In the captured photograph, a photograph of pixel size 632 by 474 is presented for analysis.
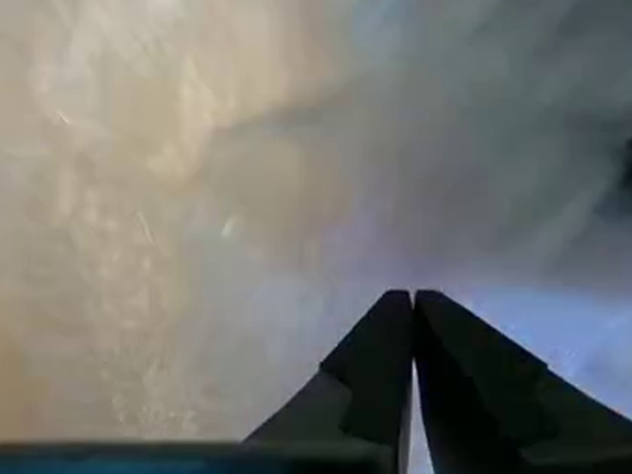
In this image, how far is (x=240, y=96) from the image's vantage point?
0.895 feet

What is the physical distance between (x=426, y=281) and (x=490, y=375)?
0.167m

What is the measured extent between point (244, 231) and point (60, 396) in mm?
83

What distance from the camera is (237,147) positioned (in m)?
0.257

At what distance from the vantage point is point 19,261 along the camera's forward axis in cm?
21.3

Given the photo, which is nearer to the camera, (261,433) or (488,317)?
(261,433)

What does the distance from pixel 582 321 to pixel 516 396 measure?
0.189 metres

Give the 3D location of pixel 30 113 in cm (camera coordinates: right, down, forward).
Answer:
(-11.3, -5.0, 24.8)

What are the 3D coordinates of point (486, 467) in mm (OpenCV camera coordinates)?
(19, 25, 67)

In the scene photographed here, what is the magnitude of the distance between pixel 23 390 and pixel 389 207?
0.147 meters

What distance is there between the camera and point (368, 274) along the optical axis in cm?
23.4

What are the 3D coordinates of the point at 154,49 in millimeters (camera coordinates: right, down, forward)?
(-73, -86, 279)

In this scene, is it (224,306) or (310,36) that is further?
(310,36)

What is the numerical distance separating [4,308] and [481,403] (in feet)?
0.592

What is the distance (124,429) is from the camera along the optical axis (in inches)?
7.45

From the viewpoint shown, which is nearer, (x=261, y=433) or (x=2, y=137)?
(x=261, y=433)

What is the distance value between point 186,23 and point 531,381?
0.268m

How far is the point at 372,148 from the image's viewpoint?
0.882 feet

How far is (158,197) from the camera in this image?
236mm

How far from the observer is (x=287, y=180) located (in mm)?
252

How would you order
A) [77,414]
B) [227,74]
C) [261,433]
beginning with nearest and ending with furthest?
[261,433], [77,414], [227,74]

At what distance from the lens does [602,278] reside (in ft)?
0.804

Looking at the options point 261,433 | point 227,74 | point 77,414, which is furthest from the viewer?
point 227,74
